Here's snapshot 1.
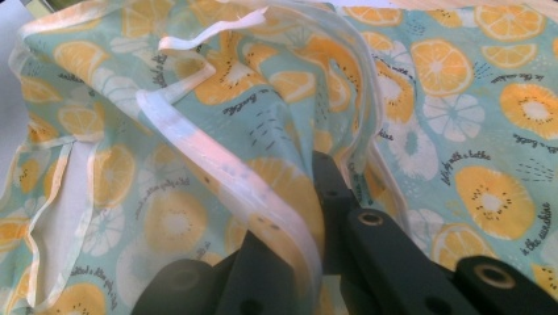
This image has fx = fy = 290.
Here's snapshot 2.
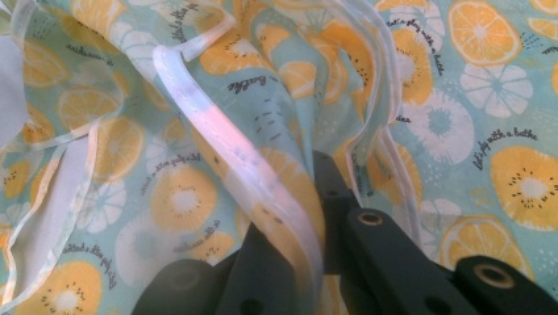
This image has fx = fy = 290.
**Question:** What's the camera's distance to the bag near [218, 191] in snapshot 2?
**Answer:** 7.4 inches

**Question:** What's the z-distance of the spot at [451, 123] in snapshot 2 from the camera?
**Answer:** 6.7 inches

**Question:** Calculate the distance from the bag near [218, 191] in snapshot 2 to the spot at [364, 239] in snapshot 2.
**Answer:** 5.4 inches

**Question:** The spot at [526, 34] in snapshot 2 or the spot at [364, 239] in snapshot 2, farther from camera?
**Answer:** the spot at [526, 34] in snapshot 2

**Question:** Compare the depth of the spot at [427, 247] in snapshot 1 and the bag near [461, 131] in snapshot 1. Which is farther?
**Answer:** the bag near [461, 131] in snapshot 1

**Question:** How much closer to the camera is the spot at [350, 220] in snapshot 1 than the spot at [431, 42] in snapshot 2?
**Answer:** 4.9 inches

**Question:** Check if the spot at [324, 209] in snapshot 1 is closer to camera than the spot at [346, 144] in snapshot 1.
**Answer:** yes

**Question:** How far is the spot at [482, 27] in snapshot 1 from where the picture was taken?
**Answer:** 9.1 inches

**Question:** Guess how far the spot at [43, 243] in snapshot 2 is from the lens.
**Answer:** 7.7 inches

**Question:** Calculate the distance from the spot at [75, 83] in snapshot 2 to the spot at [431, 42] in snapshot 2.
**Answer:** 9.9 inches

